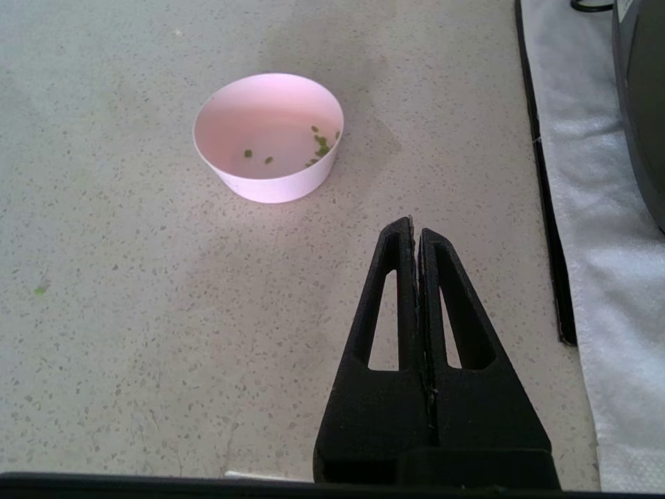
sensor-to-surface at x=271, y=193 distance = 36.0 cm.
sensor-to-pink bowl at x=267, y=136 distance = 41.3 cm.
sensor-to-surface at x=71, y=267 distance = 36.0 cm.
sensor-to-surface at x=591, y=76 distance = 42.0 cm.
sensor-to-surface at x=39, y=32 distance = 51.3 cm.
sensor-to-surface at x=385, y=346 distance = 29.8 cm.
